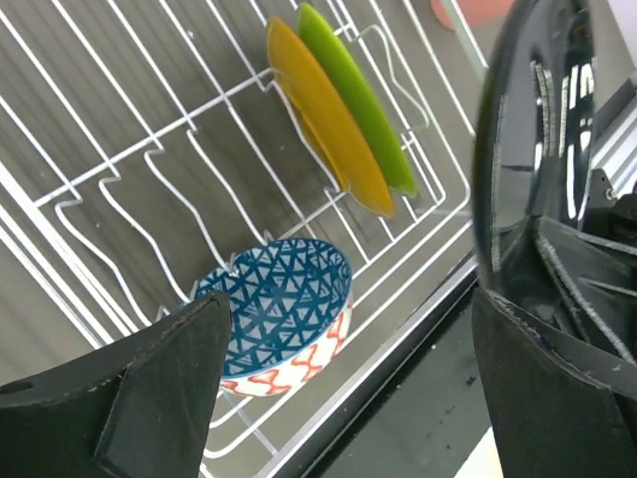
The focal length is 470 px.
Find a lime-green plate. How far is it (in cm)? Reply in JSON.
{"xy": [330, 52], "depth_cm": 26.1}
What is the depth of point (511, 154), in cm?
20.0
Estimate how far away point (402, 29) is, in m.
0.445
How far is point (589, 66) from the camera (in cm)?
22.4
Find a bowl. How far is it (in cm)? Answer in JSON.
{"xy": [287, 287], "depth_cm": 34.1}
